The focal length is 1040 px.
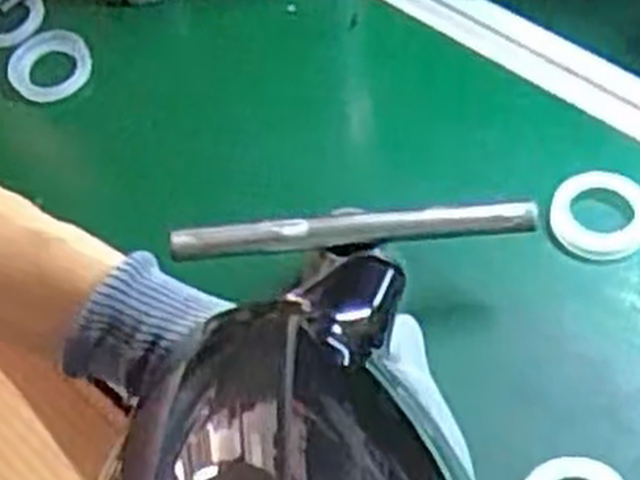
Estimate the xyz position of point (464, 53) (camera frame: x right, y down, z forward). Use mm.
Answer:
(101, -130, 732)

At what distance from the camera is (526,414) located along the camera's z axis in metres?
0.569

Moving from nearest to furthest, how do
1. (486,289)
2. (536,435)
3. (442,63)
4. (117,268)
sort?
(117,268)
(536,435)
(486,289)
(442,63)

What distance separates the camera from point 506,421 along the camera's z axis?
0.568 m

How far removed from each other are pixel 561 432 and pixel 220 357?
277 millimetres

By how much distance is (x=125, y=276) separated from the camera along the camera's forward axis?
0.376m

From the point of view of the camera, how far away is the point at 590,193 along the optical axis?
64.0cm

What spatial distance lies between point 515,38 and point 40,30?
34.4cm

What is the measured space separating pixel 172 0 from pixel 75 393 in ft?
1.016

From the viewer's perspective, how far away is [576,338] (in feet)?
1.944

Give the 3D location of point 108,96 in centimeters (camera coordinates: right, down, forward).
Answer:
(-15.5, -10.5, 76.1)

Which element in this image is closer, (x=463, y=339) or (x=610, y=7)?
(x=463, y=339)

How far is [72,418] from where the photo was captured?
63.8 cm

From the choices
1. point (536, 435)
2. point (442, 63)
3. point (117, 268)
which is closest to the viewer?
point (117, 268)

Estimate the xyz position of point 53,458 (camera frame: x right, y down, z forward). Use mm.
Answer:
(-165, 135, 635)

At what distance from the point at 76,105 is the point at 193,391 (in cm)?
44.9

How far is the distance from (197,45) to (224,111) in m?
0.060

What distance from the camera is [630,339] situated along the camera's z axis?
23.13 inches

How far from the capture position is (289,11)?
76.4 centimetres

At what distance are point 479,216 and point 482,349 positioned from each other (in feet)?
0.259

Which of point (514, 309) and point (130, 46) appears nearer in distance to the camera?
point (514, 309)

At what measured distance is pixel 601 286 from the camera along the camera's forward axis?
608 mm

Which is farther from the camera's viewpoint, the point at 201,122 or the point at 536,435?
the point at 201,122
